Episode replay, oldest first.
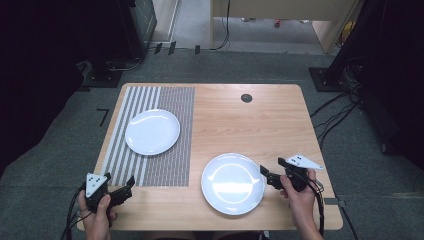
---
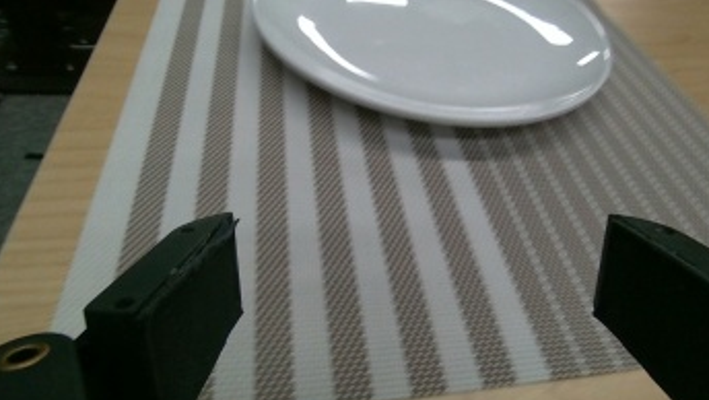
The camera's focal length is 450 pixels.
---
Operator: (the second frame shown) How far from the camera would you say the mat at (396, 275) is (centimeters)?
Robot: About 15.7 cm
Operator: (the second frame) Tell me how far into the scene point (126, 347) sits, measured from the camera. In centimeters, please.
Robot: About 6.3 cm
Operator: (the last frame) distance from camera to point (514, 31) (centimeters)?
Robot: About 27.6 cm
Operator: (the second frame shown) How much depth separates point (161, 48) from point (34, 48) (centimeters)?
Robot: About 103.4 cm
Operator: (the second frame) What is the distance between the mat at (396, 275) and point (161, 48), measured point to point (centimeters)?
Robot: About 17.5 cm
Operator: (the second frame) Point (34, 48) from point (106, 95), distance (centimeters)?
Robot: About 135.5 cm
